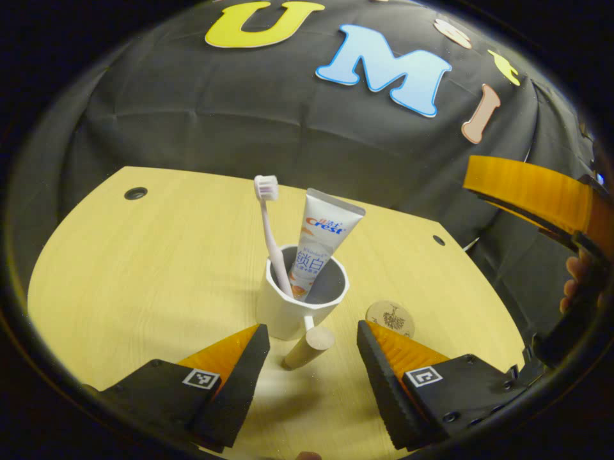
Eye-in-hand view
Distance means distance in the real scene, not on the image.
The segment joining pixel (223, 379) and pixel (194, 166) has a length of 636mm.
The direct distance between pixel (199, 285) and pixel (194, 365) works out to 194mm.
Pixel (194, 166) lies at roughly 534mm from the camera.
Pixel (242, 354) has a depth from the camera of 92mm.
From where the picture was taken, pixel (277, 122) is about 479mm away.
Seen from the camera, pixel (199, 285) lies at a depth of 244mm.
